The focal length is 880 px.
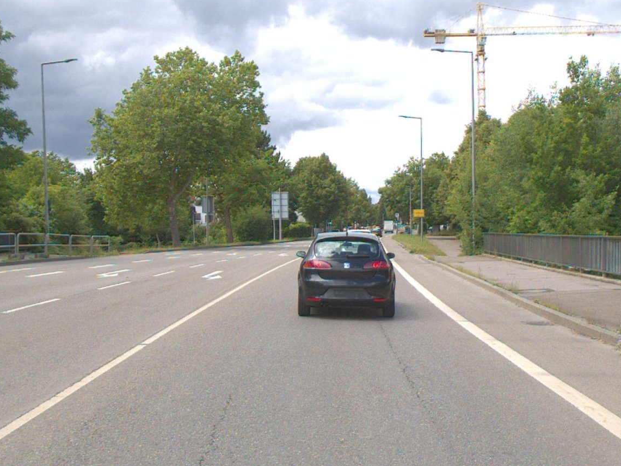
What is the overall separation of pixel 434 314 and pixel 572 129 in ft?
77.1

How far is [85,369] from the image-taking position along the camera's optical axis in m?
9.48

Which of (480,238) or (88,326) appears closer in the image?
(88,326)

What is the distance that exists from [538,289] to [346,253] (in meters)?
6.45

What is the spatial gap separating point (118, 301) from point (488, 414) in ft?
39.2

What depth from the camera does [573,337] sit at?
41.5ft

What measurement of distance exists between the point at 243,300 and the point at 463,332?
6.55 m

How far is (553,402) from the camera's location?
7827mm

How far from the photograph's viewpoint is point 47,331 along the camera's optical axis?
1299cm

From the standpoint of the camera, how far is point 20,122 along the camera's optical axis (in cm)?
4274

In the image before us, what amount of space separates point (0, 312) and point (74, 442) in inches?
388

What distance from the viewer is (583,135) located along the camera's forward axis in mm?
36649

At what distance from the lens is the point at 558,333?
13.1 meters

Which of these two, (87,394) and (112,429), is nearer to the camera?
(112,429)

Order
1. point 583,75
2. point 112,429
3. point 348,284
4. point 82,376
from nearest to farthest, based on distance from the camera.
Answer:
point 112,429 < point 82,376 < point 348,284 < point 583,75

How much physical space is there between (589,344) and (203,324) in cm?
585

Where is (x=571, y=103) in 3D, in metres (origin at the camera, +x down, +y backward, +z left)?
(-5.38, -37.94, -11.39)

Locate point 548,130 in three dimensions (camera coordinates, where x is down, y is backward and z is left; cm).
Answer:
(-420, -3748, -1023)

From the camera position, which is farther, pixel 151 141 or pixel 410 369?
pixel 151 141

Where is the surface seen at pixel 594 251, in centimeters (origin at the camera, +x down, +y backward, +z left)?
(47, -2319, -755)

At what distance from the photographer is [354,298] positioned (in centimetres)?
1446

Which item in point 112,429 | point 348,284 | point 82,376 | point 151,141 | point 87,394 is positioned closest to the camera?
point 112,429

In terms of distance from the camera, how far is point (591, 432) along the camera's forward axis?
6.70 metres
